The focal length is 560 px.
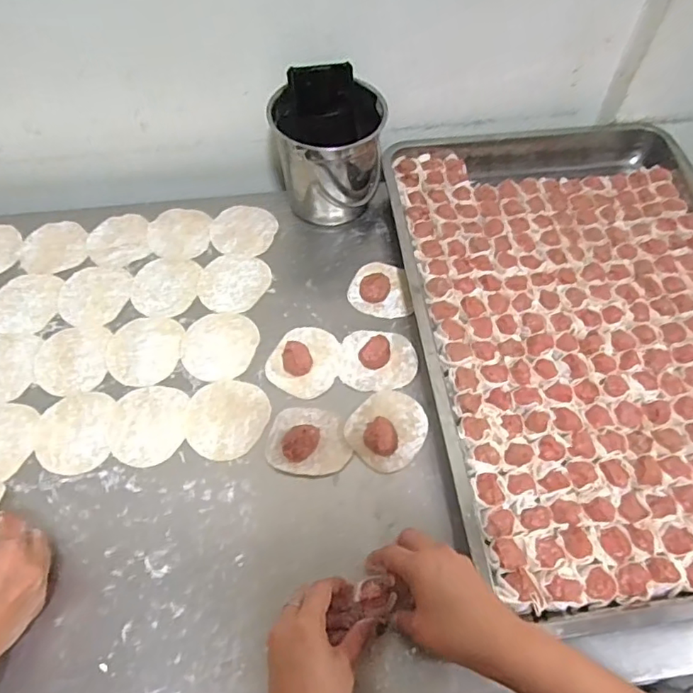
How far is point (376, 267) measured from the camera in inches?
26.60

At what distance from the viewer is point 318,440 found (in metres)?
0.549

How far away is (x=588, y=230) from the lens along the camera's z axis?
67.5cm

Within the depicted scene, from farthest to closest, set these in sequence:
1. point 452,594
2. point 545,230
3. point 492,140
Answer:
point 492,140 → point 545,230 → point 452,594

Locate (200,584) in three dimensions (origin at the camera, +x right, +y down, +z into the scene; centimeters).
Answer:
(-12.8, 20.8, 49.0)

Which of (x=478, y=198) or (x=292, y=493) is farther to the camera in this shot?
(x=478, y=198)

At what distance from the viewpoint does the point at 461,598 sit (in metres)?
0.393

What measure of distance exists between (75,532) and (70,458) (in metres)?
0.074

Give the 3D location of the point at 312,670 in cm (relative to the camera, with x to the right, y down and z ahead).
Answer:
(-2.4, 22.5, 38.9)

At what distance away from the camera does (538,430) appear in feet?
1.764

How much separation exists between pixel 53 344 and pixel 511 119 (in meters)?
0.643

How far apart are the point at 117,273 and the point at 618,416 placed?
0.572 meters

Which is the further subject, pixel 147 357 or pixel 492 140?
pixel 492 140

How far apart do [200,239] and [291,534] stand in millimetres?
384

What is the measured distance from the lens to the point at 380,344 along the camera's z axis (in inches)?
23.70

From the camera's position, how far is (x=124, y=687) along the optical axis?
448mm

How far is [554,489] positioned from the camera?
505 mm

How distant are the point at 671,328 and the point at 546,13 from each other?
39.8 cm

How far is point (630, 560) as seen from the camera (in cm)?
47.6

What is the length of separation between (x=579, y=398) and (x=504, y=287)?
0.149 m

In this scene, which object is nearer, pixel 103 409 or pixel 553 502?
pixel 553 502

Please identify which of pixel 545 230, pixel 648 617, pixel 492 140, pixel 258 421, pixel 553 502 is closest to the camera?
pixel 648 617

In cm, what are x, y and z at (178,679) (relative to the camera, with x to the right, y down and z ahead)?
(-13.5, 26.8, 45.1)
